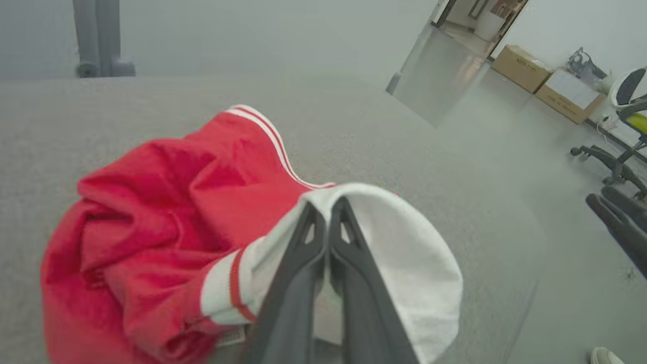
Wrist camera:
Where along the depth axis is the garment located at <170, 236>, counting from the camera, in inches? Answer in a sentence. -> In camera coordinates, the garment located at <170, 236> has a depth of 6.7 in.
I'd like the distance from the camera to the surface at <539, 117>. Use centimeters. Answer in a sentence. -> From the viewpoint of this photo, the surface at <539, 117> is 237.2 cm away.
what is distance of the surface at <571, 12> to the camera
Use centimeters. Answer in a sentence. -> The camera sees the surface at <571, 12> at a depth of 262.2 cm.
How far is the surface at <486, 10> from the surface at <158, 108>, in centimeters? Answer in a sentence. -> A straight line from the surface at <486, 10> to the surface at <158, 108> would be 418.1 cm long.
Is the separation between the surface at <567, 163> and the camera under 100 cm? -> No
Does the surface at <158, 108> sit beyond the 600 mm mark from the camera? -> No
